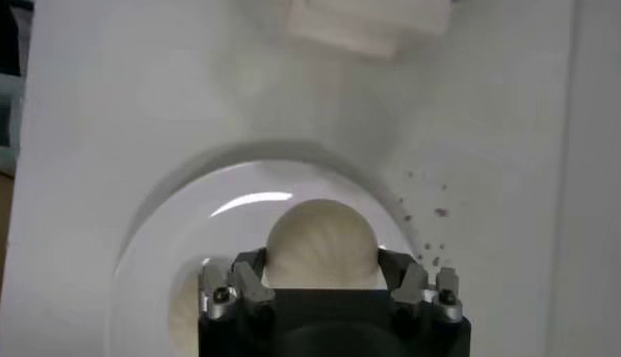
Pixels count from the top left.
Question: Work out whether point x=122, y=17 or point x=574, y=332 is the more distant one. Return JSON.
Answer: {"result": "point x=574, y=332"}

Question: What's the depth to point x=419, y=72 in cm? Return JSON.
Answer: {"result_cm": 38.6}

Question: Distance of point x=242, y=91 relative to point x=222, y=138 in cm? Return JSON.
Answer: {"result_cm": 5.5}

Question: Estimate the camera's range to point x=222, y=138. In cm, please. Return JSON.
Answer: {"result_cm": 35.5}

Question: I want to know how far point x=195, y=66 is from the camera. In cm, please. Return JSON.
Answer: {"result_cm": 35.0}

Question: what is distance between point x=419, y=72 and point x=574, y=332
In cm, please. Return JSON.
Answer: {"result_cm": 36.8}

Question: I want to know how far point x=242, y=91 is from the camera. In cm, please. Return JSON.
Answer: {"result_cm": 35.7}

Question: I'd like the distance from the camera to point x=146, y=246. In cm, please. Return JSON.
Answer: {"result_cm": 32.4}

